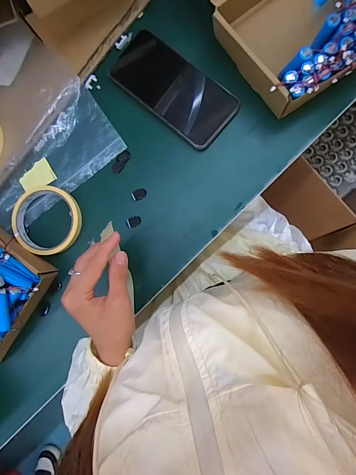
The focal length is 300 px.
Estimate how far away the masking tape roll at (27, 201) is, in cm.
41.1
